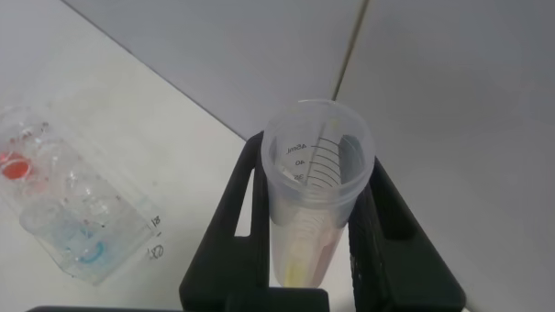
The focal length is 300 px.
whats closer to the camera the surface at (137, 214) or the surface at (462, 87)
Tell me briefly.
Pretty sure it's the surface at (462, 87).
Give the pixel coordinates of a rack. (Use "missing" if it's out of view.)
(64, 209)
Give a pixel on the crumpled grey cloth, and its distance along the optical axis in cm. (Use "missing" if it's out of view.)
missing
